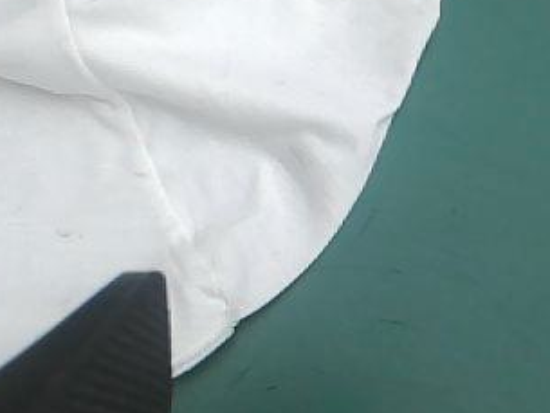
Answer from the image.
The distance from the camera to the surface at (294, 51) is 406 mm.
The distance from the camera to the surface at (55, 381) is 94 mm.
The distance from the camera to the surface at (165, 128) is 400 mm.
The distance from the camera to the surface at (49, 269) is 386 mm.
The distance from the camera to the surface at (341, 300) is 386 mm.
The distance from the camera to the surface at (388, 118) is 402 mm.
